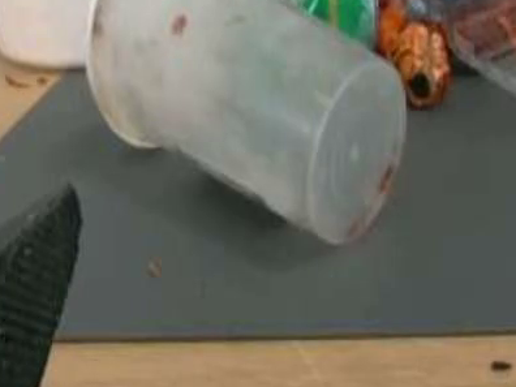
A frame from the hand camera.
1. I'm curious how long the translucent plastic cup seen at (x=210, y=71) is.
About 151 mm.
